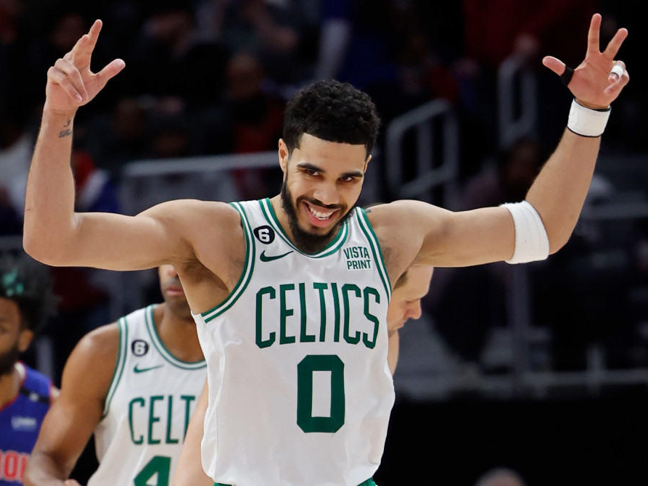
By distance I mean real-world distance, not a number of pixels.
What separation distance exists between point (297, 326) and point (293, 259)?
10.3 inches

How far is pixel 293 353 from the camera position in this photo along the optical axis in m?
6.77

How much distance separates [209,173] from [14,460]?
14.4 ft

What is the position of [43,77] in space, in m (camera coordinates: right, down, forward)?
(-2.41, -1.42, 19.14)

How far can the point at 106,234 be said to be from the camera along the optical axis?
6360mm

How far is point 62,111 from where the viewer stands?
6133mm

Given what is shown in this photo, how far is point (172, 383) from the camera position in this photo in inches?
376

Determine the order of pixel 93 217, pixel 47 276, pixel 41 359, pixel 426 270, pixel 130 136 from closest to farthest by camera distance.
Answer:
pixel 93 217 < pixel 426 270 < pixel 47 276 < pixel 41 359 < pixel 130 136

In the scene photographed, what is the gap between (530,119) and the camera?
17.8 meters

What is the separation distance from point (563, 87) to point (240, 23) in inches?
137

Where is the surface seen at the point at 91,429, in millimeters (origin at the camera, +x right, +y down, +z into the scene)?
(-989, 790, 9455)

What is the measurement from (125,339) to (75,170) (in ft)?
21.0

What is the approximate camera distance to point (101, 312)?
1515cm

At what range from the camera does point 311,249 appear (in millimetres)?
7016

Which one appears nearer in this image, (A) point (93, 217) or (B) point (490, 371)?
(A) point (93, 217)

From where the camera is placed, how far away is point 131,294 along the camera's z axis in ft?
48.0

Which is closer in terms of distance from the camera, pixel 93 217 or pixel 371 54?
pixel 93 217

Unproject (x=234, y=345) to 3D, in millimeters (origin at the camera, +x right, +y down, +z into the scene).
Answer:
(-271, 312, 6764)

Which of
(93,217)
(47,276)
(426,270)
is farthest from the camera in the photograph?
(47,276)

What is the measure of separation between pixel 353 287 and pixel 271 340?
36 cm

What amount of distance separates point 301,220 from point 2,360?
4142 mm

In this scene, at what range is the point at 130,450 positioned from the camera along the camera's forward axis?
943 centimetres

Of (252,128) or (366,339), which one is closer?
(366,339)
